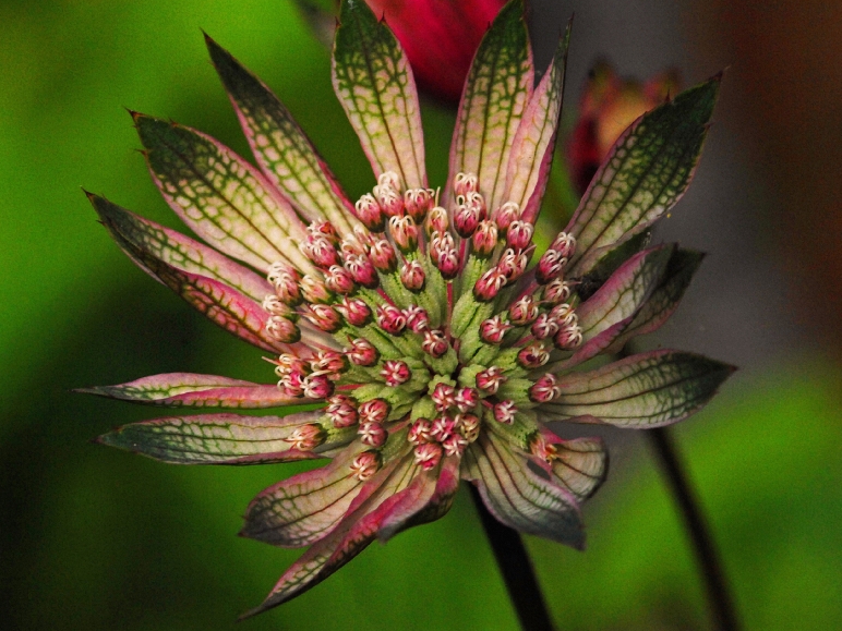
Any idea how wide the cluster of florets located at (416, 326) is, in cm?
That'd be about 1.5 centimetres.

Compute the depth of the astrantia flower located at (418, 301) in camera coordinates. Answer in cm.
About 7.4 centimetres.

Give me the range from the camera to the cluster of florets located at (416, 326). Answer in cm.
About 7.1 centimetres.

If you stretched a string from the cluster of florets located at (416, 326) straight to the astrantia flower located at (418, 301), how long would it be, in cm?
The distance is about 0.3 centimetres.

